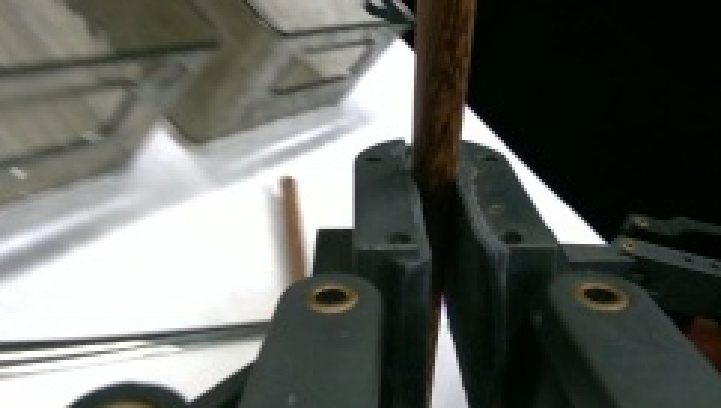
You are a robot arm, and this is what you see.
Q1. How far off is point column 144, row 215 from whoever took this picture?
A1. 0.270 m

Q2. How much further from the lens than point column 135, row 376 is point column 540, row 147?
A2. 0.977 m

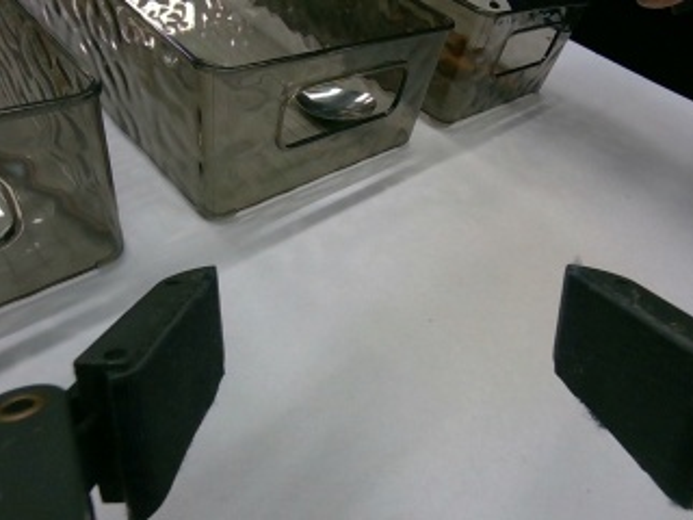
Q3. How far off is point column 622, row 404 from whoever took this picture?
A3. 0.081 m

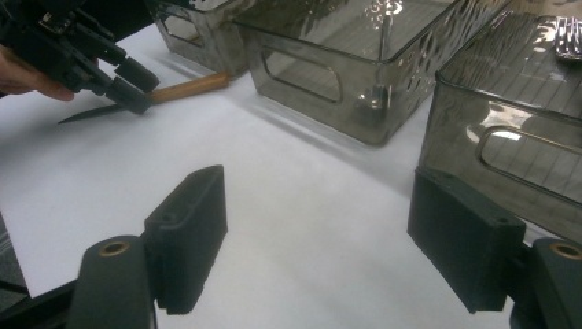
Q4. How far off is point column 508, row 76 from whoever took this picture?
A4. 0.261 m

